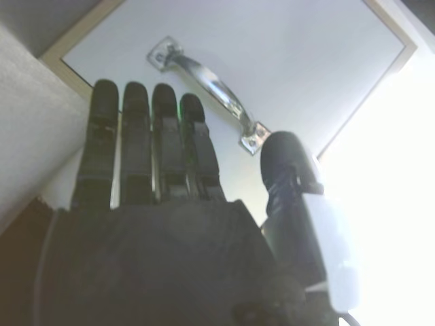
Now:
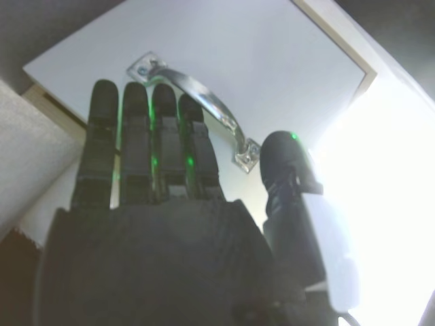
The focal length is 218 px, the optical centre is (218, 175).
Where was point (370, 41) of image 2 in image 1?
[412, 17]
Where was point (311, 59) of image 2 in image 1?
[343, 27]
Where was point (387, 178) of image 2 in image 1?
[419, 169]
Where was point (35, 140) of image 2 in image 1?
[54, 108]
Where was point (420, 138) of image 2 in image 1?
out of view
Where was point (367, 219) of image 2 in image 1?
[392, 212]
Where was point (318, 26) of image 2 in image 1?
out of view
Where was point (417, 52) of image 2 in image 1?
out of view
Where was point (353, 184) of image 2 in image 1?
[380, 173]
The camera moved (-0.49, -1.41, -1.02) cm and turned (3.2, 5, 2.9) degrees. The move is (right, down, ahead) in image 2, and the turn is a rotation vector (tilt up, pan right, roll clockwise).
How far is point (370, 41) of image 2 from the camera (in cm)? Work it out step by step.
Match in image 1: (412, 17)
Lens distortion: too large to triangulate
Depth by eye: about 48.2 cm
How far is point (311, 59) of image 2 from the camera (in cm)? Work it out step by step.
Match in image 1: (343, 27)
Lens distortion: too large to triangulate
Depth by eye: about 24.9 cm
